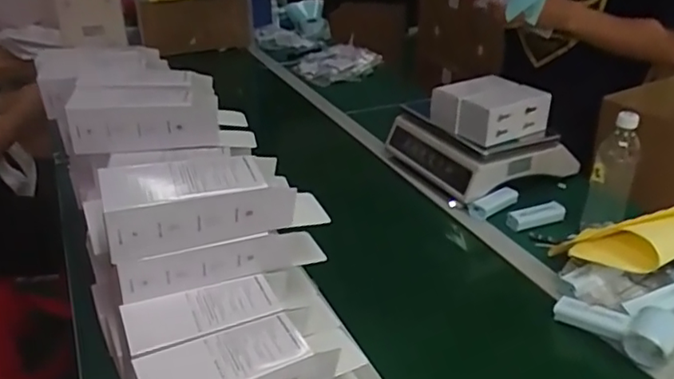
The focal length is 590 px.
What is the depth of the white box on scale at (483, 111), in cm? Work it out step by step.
Endpoints: (431, 93), (545, 129)
Physical size ≈ 23.5 cm
Size in pixels = √((545 − 431)² + (129 − 93)²) = 120 px
Distance = focal length × physical size ÷ size in pixels = 590 × 23.5 ÷ 120 = 115.5 cm
